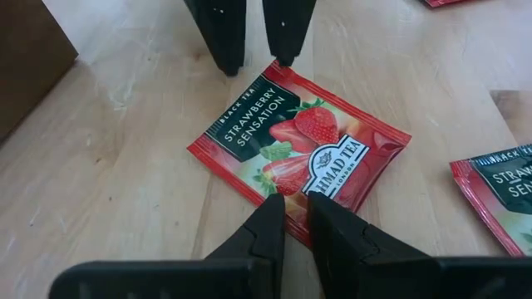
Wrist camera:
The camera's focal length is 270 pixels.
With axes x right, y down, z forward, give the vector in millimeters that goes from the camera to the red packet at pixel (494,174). (91, 9, 108)
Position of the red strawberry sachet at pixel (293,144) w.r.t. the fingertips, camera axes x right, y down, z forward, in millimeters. (0, -22, 5)
